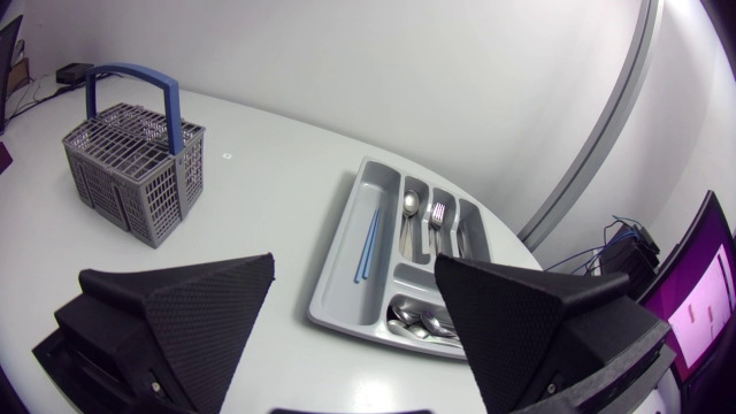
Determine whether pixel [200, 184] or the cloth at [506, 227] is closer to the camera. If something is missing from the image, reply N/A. N/A
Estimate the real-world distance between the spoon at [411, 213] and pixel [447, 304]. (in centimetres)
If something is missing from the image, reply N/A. about 42.4 centimetres
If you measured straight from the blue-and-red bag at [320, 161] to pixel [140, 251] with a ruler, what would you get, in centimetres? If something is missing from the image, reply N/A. N/A
